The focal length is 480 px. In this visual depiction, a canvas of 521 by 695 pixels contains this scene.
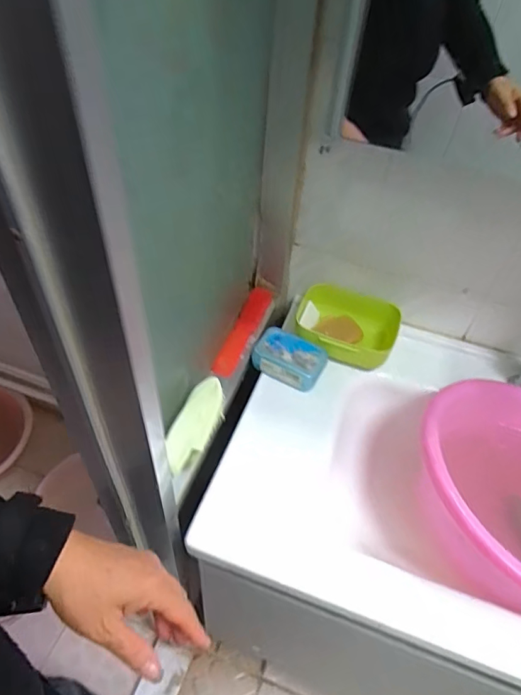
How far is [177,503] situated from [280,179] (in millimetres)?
483

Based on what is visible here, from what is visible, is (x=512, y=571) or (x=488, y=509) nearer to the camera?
(x=512, y=571)

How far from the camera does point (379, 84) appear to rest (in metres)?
1.01

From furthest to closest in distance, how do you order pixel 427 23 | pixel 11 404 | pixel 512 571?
pixel 11 404 → pixel 427 23 → pixel 512 571

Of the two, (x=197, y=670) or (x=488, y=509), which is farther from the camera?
(x=197, y=670)

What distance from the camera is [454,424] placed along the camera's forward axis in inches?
33.68

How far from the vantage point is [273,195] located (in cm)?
73.8

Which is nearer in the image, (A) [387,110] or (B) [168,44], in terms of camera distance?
(B) [168,44]

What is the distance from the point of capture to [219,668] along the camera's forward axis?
1.16m

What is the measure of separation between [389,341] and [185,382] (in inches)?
13.70

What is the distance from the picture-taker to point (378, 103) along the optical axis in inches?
41.92

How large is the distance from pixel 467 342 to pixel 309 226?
334 mm

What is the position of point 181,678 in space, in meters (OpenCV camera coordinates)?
(-0.188, 0.788, 1.133)

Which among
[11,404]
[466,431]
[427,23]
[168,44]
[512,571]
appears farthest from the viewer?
[11,404]

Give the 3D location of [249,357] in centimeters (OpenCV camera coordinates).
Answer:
(-1.8, 1.7, 75.9)

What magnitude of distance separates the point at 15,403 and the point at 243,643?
108.9 cm

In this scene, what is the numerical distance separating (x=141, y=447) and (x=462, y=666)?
519 millimetres

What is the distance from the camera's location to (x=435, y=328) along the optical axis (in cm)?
80.5

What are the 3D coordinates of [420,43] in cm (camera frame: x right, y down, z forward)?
(32.8, -62.4, 97.8)

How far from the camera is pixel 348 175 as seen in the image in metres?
0.68

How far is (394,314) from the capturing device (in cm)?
78.1

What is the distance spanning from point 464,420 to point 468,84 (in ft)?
2.40

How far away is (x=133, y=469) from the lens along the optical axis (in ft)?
2.58
